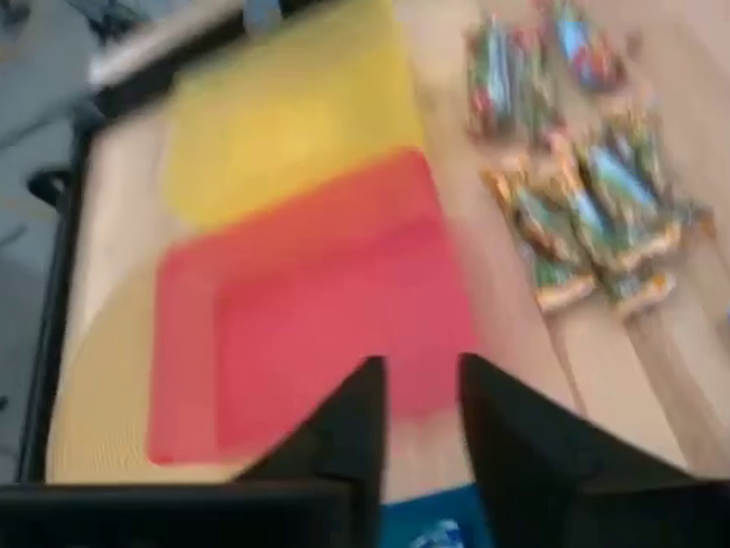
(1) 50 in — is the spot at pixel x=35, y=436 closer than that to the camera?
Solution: yes
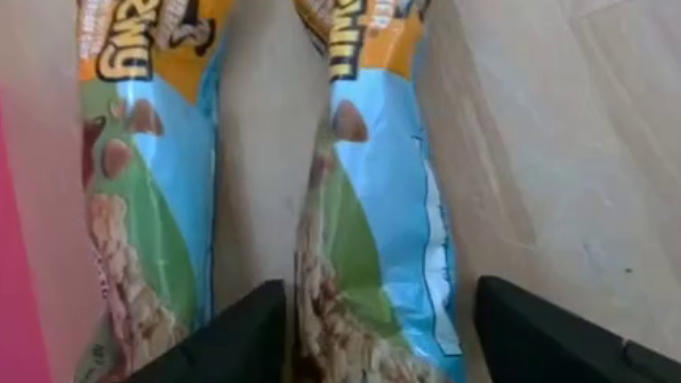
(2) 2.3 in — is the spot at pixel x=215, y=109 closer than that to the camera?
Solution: no
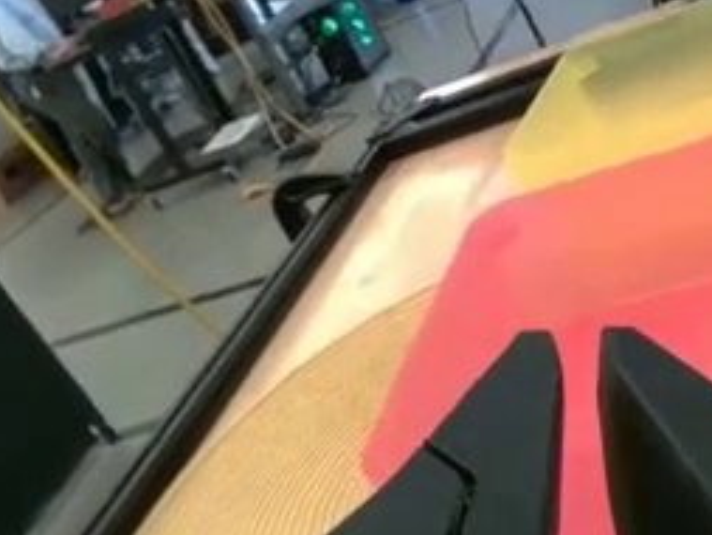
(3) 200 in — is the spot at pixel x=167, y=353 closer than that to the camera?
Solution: yes
